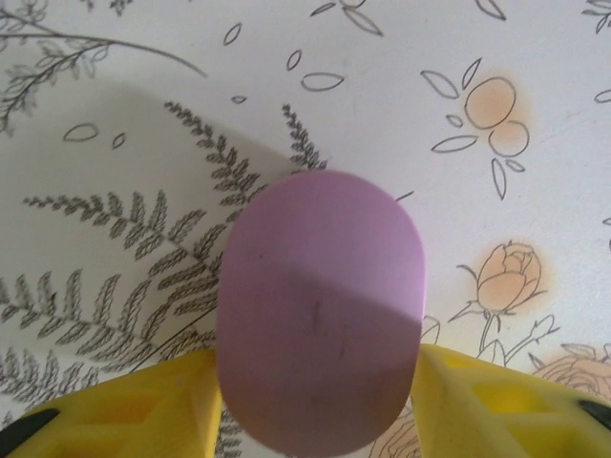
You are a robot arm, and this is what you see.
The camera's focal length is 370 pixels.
the lilac pebble-shaped plastic case near (x=321, y=305) observed depth:
7 centimetres
3D dist the lilac pebble-shaped plastic case near (x=321, y=305) to the spot at (x=44, y=238):
8 centimetres
depth to the spot at (x=239, y=112):
9 centimetres
3D distance between the spot at (x=239, y=112) and the spot at (x=116, y=148):
3 centimetres
the spot at (x=294, y=127) distance from viewpoint:
9 centimetres
